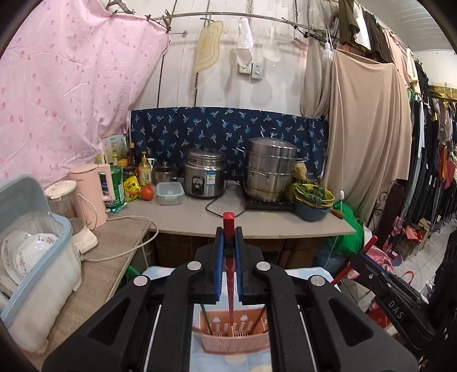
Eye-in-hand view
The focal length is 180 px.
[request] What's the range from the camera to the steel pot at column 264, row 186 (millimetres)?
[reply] around 904 millimetres
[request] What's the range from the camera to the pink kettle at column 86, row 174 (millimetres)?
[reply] around 497 millimetres
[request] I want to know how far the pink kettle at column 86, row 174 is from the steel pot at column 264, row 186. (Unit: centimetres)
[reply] around 82.6 centimetres
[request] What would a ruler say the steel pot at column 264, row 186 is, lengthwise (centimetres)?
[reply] around 24.6 centimetres
